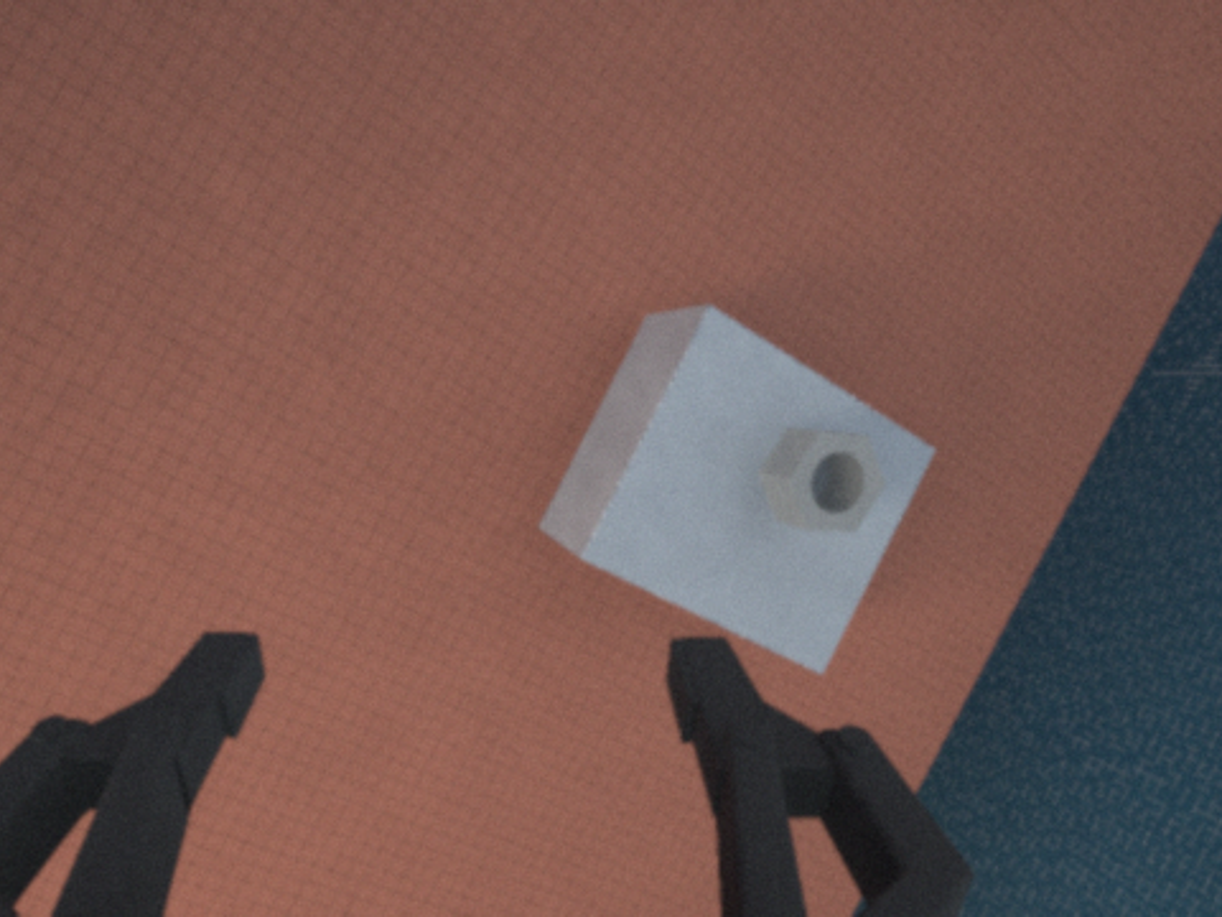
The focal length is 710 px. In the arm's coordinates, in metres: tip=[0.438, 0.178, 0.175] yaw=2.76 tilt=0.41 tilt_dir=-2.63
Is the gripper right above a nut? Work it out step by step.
Nut: at (841, 487)
Spot straight below the gripper: (385, 491)
Error right in the image: about 0.178 m
Error up in the image: about 0.007 m
Image right, in the arm's axes = (cos(yaw), sin(yaw)) = (cos(2.76), sin(2.76)) = (-0.928, 0.372)
Image up, in the arm's axes = (-sin(yaw), cos(yaw)) = (-0.372, -0.928)
Move = error right * image right + error up * image up = 0.178 * (-0.928, 0.372) + 0.007 * (-0.372, -0.928) = (-0.168, 0.060) m
Goal = tip + move = (0.438, 0.178) + (-0.168, 0.060) = (0.270, 0.238) m
Distance to move = sqrt((-0.168)^2 + 0.060^2) = 0.178 m
Lined up (within 0.02 m)? 0.178 >= 0.02, so no
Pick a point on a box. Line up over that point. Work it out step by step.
Box: at (706, 495)
Spot straight below the gripper: (385, 491)
Error right in the image: about 0.122 m
Error up in the image: about 0.005 m
Image right, in the arm's axes = (cos(yaw), sin(yaw)) = (cos(2.76), sin(2.76)) = (-0.928, 0.372)
Image up, in the arm's axes = (-sin(yaw), cos(yaw)) = (-0.372, -0.928)
Move = error right * image right + error up * image up = 0.122 * (-0.928, 0.372) + 0.005 * (-0.372, -0.928) = (-0.115, 0.041) m
Goal = tip + move = (0.438, 0.178) + (-0.115, 0.041) = (0.323, 0.219) m
Distance to move = sqrt((-0.115)^2 + 0.041^2) = 0.122 m
Already lined up (within 0.02 m)? 0.122 >= 0.02, so no
